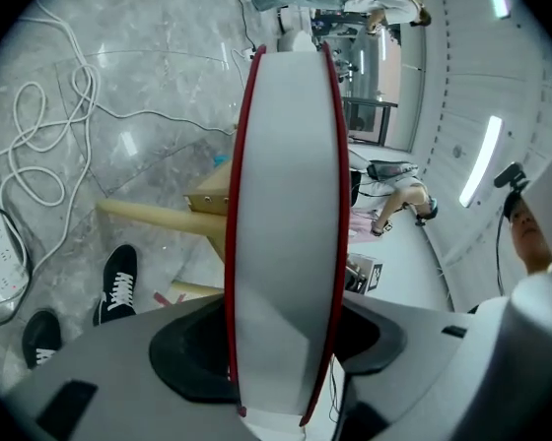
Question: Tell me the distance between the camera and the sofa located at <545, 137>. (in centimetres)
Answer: There isn't a sofa in this view.

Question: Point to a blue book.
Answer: I can't see the blue book here.

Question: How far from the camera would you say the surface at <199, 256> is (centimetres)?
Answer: 66.4 centimeters

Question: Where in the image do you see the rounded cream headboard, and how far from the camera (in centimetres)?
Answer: This photo doesn't show any rounded cream headboard.

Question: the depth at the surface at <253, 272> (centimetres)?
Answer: 7.0 centimeters

